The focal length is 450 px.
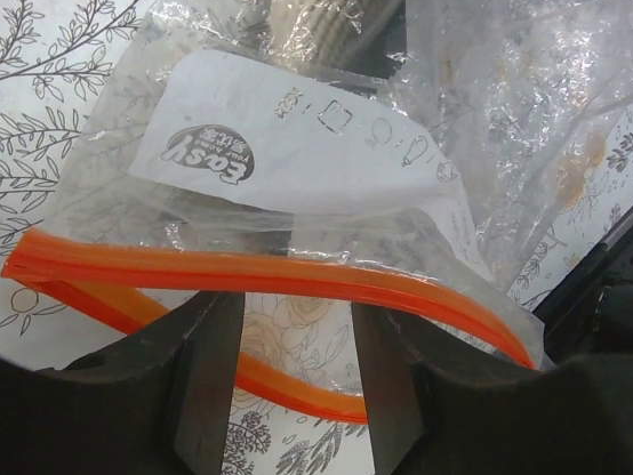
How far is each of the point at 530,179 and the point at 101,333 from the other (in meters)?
0.266

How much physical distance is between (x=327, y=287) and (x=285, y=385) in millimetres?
98

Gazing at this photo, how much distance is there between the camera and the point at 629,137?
14.13 inches

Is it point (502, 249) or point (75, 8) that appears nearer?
point (75, 8)

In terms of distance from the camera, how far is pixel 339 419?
218mm

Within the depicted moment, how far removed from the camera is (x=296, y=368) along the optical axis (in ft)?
0.688

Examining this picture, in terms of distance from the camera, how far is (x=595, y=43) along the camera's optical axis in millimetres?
318

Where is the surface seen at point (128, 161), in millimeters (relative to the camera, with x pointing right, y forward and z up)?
(-68, 159, 28)

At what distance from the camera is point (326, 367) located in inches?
8.63

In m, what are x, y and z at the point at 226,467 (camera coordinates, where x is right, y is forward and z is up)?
(-0.039, 0.196, -0.101)

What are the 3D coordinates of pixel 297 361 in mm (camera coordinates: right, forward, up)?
(-9, 210, -58)

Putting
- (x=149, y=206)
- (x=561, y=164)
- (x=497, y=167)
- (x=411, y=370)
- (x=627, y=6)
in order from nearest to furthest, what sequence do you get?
(x=411, y=370) < (x=149, y=206) < (x=497, y=167) < (x=561, y=164) < (x=627, y=6)

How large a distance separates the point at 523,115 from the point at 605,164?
110mm

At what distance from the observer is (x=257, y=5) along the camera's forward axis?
0.587 ft

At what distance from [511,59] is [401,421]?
0.839 feet

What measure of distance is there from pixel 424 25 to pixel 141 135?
155 mm

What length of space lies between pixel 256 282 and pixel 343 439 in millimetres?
146

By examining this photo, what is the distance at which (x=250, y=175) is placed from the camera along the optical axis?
0.571ft

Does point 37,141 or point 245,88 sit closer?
point 37,141

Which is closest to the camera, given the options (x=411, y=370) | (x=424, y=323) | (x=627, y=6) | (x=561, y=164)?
(x=411, y=370)

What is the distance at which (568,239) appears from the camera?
1.072ft

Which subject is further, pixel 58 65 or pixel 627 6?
pixel 627 6

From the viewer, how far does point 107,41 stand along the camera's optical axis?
0.495ft
